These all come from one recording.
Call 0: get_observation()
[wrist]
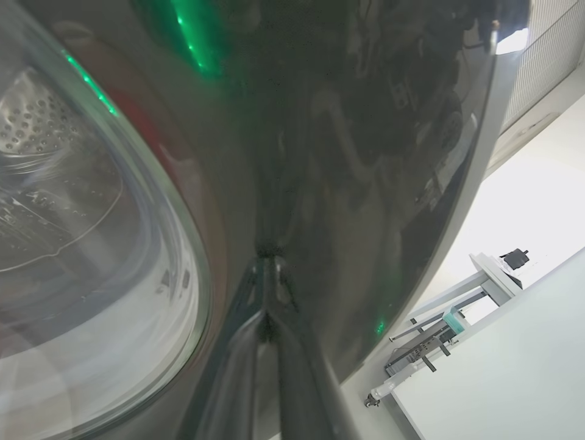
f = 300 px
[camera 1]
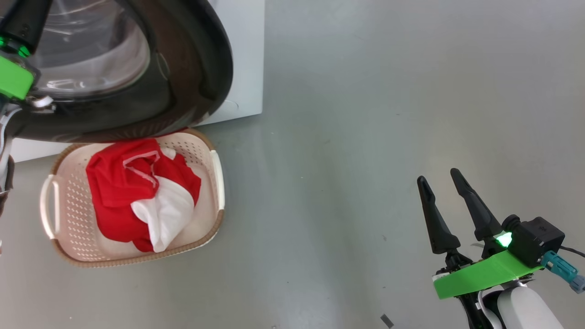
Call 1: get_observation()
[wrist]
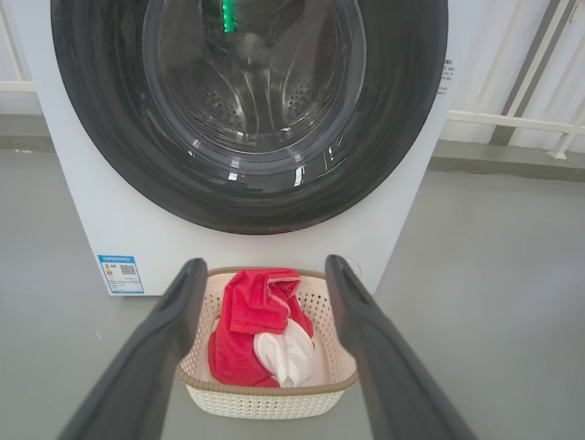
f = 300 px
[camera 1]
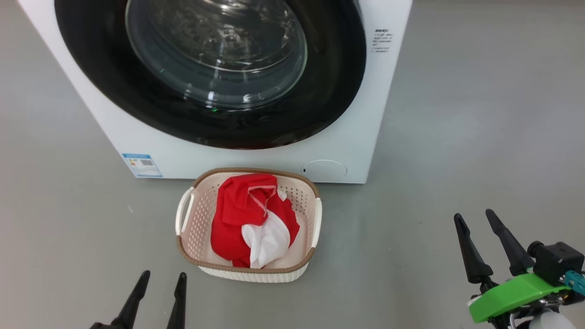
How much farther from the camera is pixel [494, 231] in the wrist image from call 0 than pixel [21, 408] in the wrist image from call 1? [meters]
1.78 metres.
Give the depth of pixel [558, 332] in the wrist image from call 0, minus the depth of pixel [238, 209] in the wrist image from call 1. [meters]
0.52 metres.
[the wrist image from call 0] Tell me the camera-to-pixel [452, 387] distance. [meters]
~1.17 metres.
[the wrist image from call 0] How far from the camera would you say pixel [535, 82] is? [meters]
~2.05 metres.
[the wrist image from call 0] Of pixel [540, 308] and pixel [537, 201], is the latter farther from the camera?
Yes.
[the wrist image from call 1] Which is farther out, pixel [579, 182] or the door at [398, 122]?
Pixel [579, 182].
